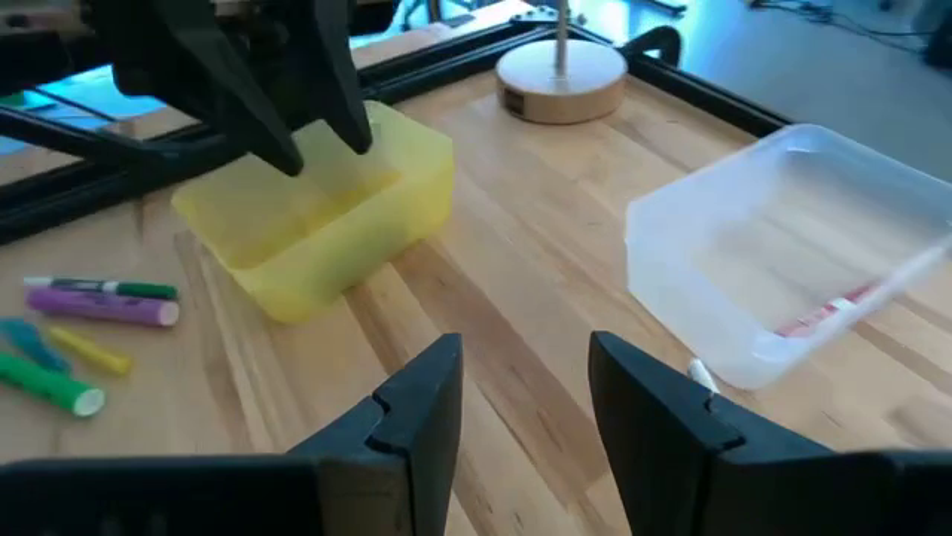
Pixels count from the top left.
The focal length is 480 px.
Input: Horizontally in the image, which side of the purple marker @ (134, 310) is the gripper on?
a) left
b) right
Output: b) right
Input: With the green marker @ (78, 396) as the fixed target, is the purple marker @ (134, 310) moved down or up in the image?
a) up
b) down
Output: b) down
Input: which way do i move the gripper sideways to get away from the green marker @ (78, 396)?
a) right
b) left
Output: a) right
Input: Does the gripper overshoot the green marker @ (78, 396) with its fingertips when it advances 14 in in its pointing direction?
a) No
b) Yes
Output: b) Yes
